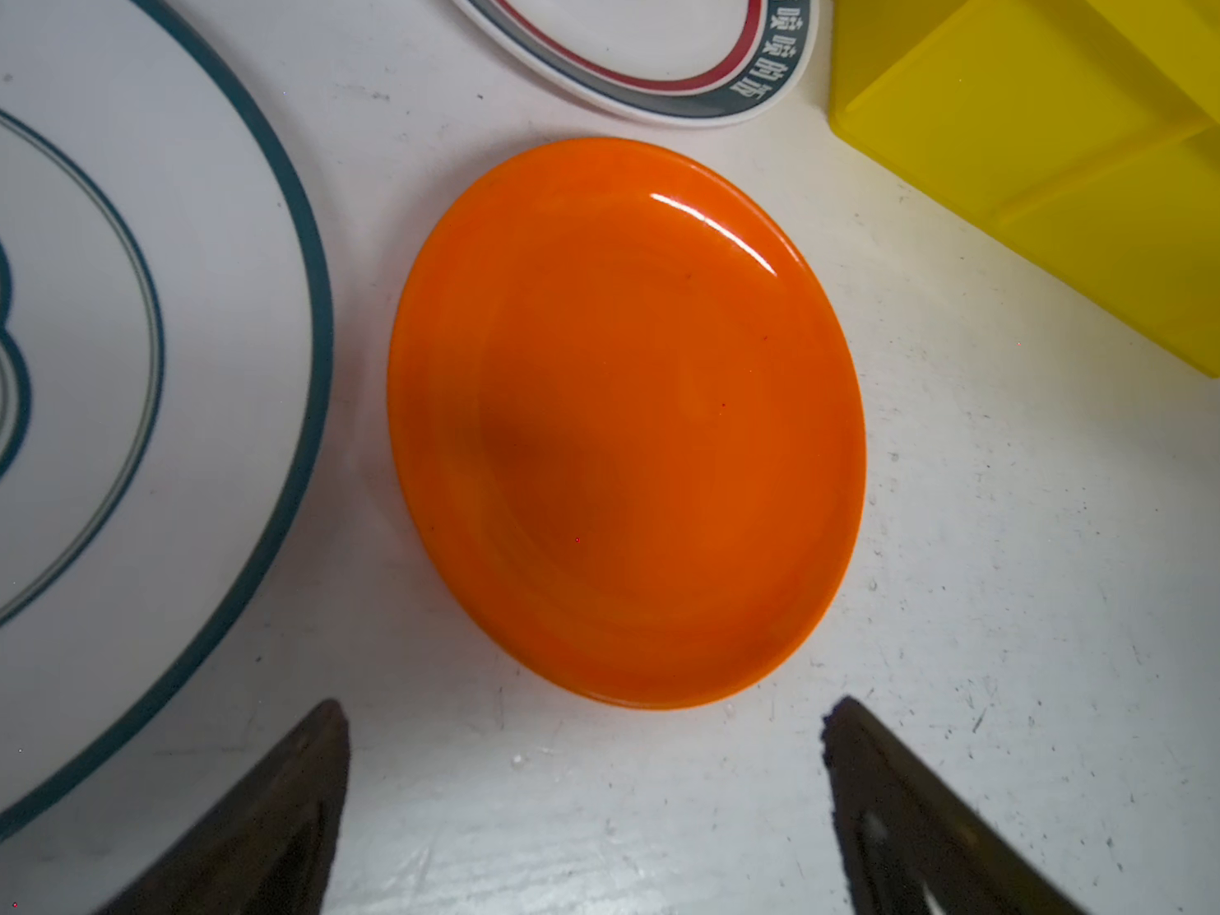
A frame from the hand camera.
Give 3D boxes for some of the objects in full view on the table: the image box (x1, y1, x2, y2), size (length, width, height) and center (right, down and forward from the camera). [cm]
- orange plate: [388, 139, 865, 708]; [14.7, 14.6, 1.6]; [1.3, -1.4, 16.6] cm

